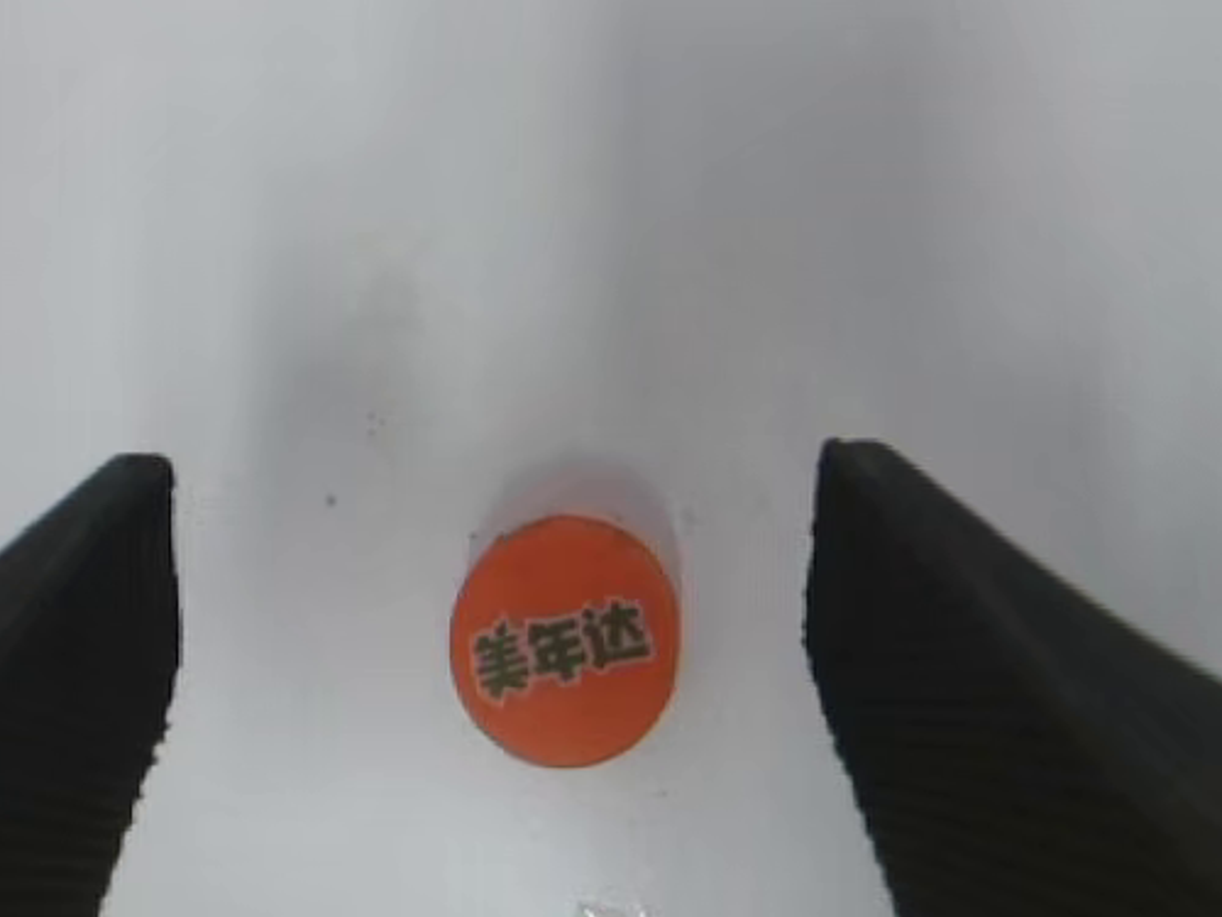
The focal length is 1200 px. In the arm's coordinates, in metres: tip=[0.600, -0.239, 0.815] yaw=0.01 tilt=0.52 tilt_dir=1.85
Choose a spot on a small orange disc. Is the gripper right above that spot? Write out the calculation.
Small orange disc: at (565, 610)
Going straight down, the gripper lands at: (532, 505)
Gap right in the picture ≈ 0.005 m
Gap up in the picture ≈ -0.011 m
Picture right, in the arm's axes = (cos(yaw), sin(yaw)) = (cos(0.01), sin(0.01)) = (1.000, 0.010)
Picture up, in the arm's axes = (-sin(yaw), cos(yaw)) = (-0.010, 1.000)
Move = gap right × picture right + gap up × picture up = 0.005 × (1.000, 0.010) + (-0.011) × (-0.010, 1.000) = (0.005, -0.011) m
Target = tip + move = (0.600, -0.239) + (0.005, -0.011) = (0.605, -0.250) m
Length of the move = √(0.005² + (-0.011)²) = 0.012 m
Lined up (within 0.02 m)? 0.012 < 0.02, so yes
